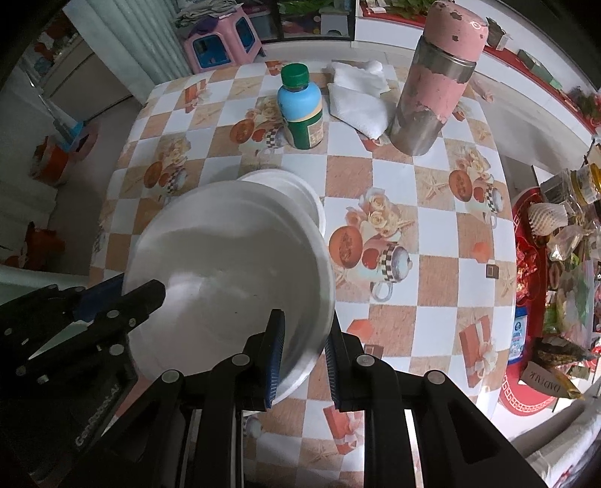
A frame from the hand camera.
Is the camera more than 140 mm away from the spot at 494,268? Yes.
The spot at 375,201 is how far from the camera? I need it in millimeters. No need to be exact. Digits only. 283
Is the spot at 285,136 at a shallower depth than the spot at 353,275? No.
